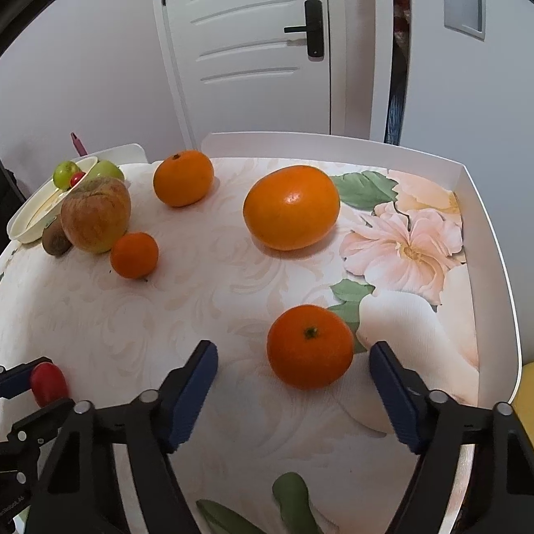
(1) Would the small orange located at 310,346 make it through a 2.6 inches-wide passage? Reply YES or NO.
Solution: YES
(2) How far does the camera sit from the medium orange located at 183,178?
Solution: roughly 7.1 inches
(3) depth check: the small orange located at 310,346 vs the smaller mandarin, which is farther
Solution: the smaller mandarin
